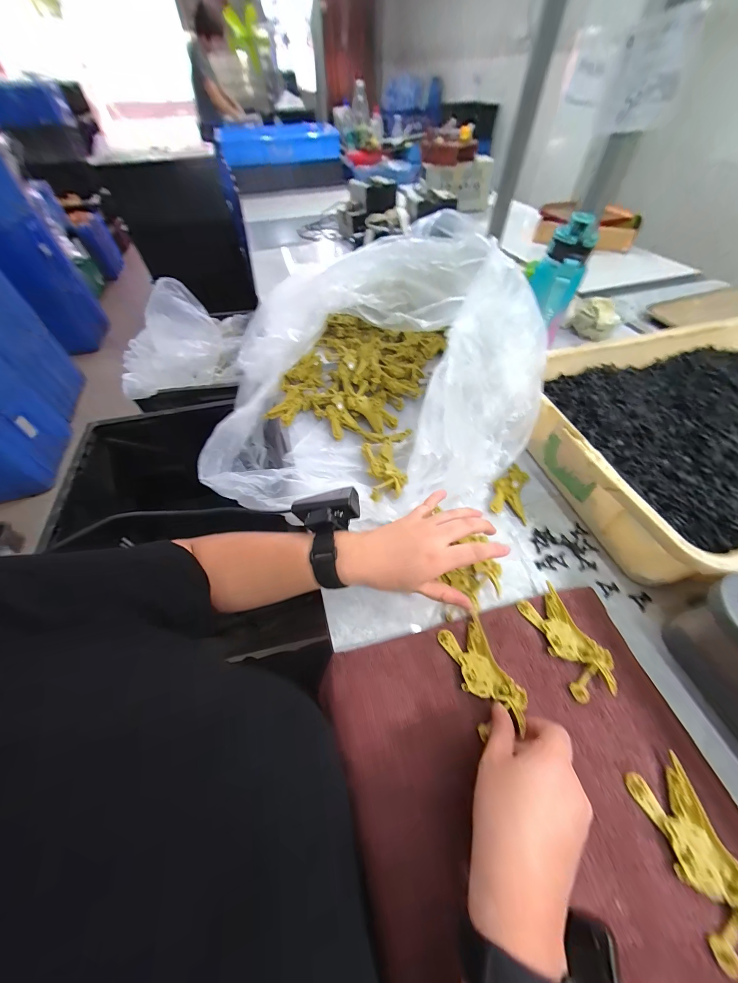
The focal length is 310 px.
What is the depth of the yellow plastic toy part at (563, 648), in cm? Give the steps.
Edges: (547, 584), (616, 694)
Physical span ≈ 13.6 cm
Span in the image = √((616 - 547)² + (694 - 584)²) = 130 px
Depth = focal length × physical span / span in the image = 310 × 13.6 / 130 = 32.4 cm
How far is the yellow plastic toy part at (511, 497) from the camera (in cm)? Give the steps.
Edges: (514, 464), (526, 524)
Physical span ≈ 8.7 cm
Span in the image = √((526 - 514)² + (524 - 464)²) = 61 px
Depth = focal length × physical span / span in the image = 310 × 8.7 / 61 = 44.2 cm
